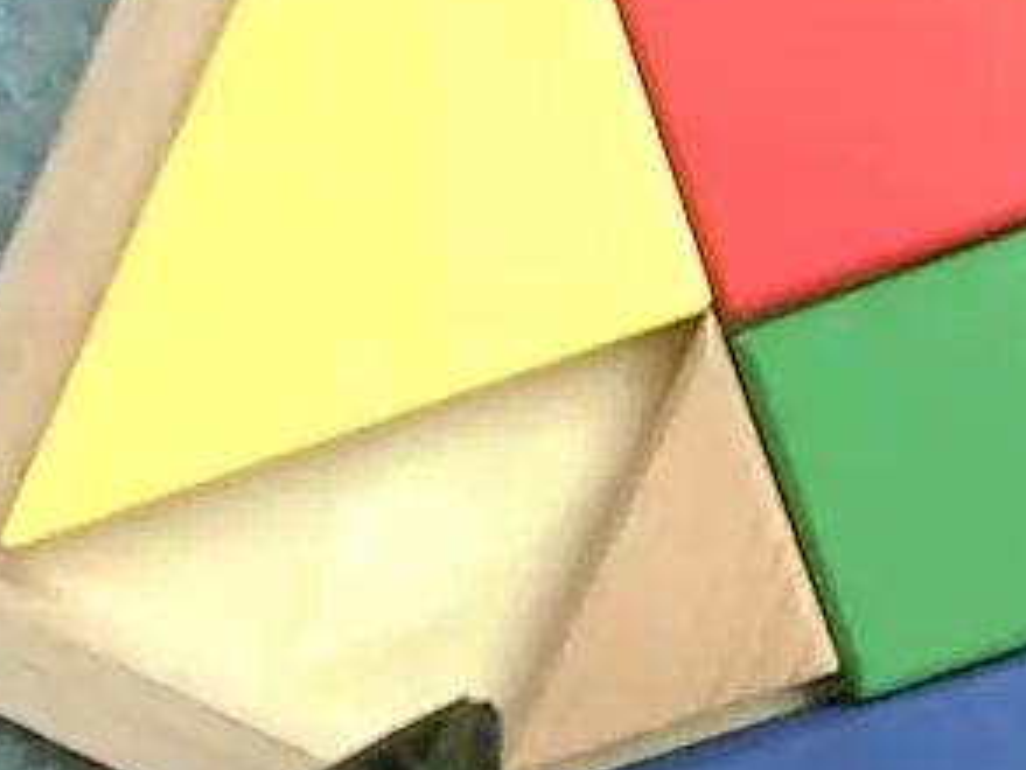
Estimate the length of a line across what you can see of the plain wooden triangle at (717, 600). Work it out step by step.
Real size: about 2.3 cm
Edge pixels: (607, 549), (836, 655)
Size in pixels = sqrt((836 - 607)^2 + (655 - 549)^2) = 252 px
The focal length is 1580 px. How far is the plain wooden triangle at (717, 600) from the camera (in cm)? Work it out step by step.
Distance = focal length * real size / size in pixels = 1580 * 2.3 / 252 = 14.4 cm
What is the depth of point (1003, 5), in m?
0.13
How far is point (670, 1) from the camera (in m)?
0.13
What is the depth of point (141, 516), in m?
0.15
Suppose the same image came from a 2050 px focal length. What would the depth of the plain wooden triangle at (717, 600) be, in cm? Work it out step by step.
Distance = focal length * real size / size in pixels = 2050 * 2.3 / 252 = 18.7 cm
